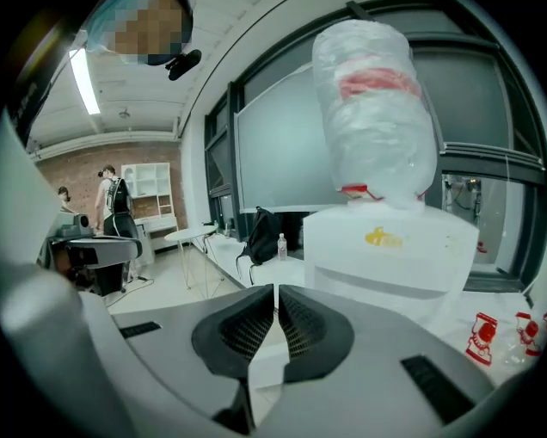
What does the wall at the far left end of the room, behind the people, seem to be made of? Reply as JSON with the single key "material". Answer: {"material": "brick"}
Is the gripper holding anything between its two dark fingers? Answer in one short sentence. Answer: No, the gripper isn't holding anything.
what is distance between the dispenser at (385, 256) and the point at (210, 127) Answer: 3.13m
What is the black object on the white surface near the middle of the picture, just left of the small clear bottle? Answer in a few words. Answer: A black backpack
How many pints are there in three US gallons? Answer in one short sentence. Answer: There are 24 US pints in three US gallons.
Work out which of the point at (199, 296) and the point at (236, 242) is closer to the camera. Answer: The point at (199, 296)
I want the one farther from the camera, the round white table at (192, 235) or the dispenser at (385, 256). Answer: The round white table
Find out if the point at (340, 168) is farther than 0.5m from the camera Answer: No
